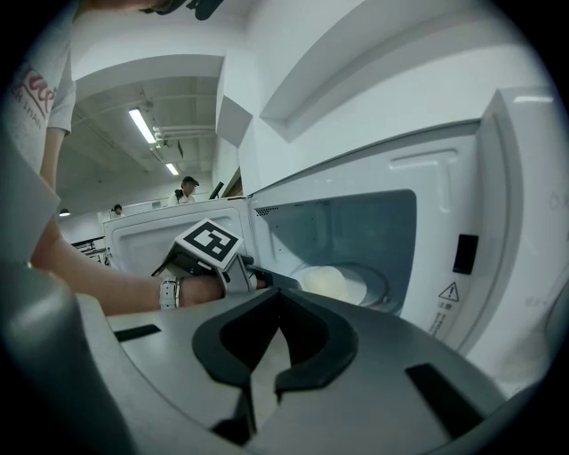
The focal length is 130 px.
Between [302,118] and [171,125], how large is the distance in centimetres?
357.5

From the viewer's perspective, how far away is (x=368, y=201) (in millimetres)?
324

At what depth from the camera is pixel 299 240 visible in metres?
0.402

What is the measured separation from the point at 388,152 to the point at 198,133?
12.042 feet

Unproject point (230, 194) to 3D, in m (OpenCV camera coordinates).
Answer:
(-1.041, -0.586, 2.595)

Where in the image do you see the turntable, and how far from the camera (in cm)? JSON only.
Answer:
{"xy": [384, 287], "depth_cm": 21.0}

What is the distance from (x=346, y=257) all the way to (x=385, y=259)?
0.384 ft

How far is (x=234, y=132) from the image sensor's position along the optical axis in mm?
801

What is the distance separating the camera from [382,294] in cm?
19.5

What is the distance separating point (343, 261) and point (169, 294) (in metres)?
0.386

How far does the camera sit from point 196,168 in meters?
4.462

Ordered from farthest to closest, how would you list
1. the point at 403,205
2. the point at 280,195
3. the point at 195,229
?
the point at 403,205
the point at 280,195
the point at 195,229

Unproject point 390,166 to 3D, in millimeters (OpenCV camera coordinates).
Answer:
(69, -36, 68)

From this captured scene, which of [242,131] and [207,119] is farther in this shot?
[207,119]

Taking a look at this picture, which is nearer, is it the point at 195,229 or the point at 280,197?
the point at 195,229

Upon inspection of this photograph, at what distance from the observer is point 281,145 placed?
0.677 meters

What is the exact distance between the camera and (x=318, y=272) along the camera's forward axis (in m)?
0.241

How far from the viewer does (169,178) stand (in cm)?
428.7
